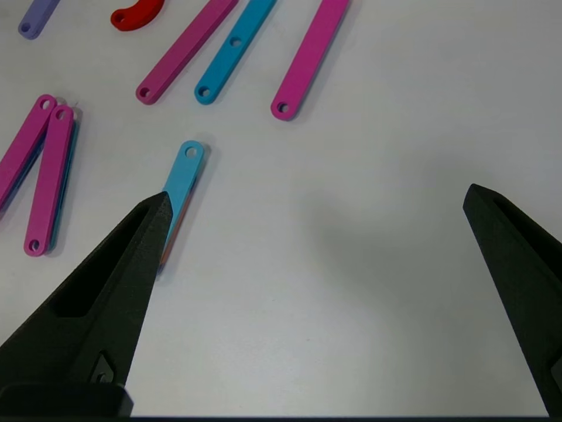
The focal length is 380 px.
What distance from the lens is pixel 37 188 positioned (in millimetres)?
318

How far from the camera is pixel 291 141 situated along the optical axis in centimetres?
30.2

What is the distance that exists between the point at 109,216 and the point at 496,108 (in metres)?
0.314

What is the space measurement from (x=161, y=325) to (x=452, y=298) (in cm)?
21.2

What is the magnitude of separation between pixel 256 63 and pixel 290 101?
0.054 metres

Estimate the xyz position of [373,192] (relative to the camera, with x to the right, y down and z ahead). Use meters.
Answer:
(0.069, -0.014, 0.284)

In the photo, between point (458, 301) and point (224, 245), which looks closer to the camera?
point (458, 301)

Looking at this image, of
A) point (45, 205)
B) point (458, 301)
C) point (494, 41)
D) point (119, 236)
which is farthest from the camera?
point (45, 205)

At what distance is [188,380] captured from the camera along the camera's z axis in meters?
0.277

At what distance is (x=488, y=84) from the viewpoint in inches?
11.26

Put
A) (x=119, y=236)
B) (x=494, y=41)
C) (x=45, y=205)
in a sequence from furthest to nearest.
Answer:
(x=45, y=205) > (x=494, y=41) > (x=119, y=236)

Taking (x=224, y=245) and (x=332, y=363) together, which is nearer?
(x=332, y=363)

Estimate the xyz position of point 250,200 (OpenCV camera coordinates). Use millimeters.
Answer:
(-24, -8, 298)

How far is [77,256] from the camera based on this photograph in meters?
0.313

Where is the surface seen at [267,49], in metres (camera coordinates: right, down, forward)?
(-0.011, -0.135, 0.322)

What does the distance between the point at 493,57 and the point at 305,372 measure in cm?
27.5

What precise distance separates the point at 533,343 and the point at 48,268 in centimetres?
33.9

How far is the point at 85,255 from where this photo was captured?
12.28 inches

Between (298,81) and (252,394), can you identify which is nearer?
(252,394)

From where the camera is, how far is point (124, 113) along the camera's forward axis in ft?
1.088

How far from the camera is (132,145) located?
1.064 feet

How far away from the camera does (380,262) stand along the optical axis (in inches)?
10.71

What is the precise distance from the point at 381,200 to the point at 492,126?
0.099 metres
